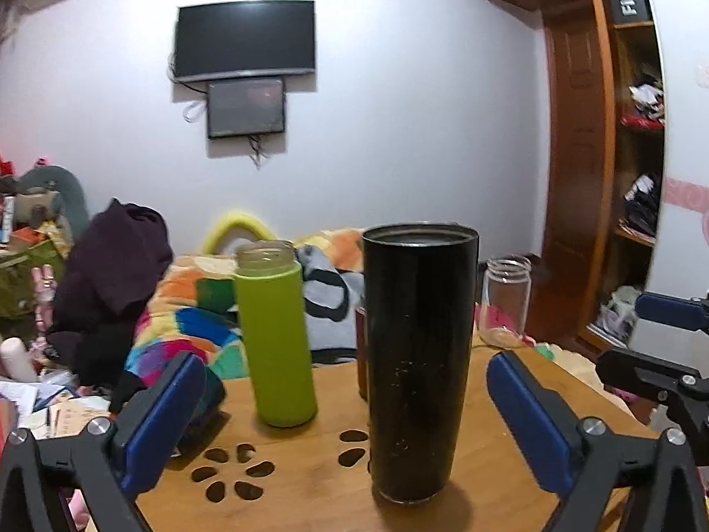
### What's the green bottle's width? Give it in meters.
0.061

### Guess how far the tall black cup is from the lens. Give it in meters.
0.168

### What depth does the camera see the round wooden table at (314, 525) at? Give it in meters.
0.198

